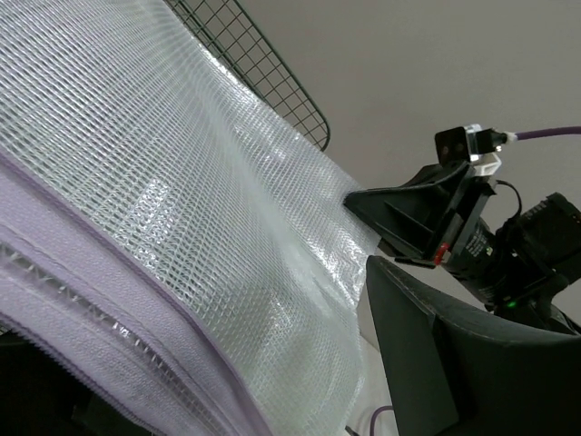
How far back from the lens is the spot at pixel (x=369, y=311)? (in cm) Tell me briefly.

Looks like 67cm.

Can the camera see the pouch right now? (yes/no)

Yes.

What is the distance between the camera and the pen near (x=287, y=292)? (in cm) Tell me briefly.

I can't tell, because I don't see any pen.

